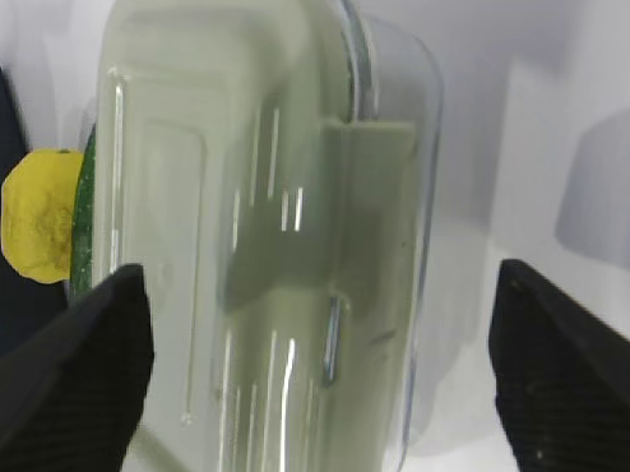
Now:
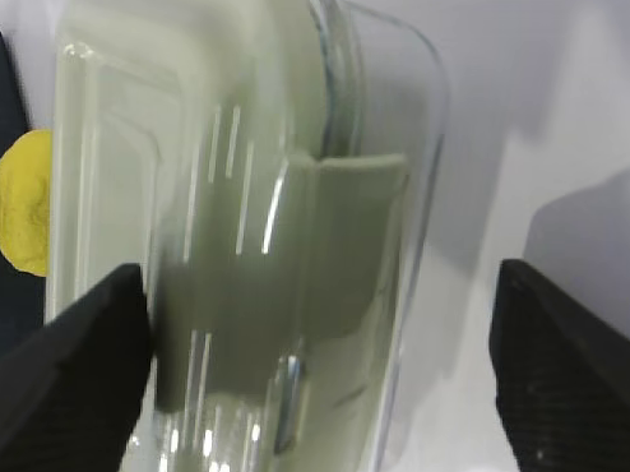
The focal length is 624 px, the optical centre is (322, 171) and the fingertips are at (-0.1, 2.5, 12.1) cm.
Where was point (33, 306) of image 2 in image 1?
[46, 308]
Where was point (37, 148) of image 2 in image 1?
[44, 165]
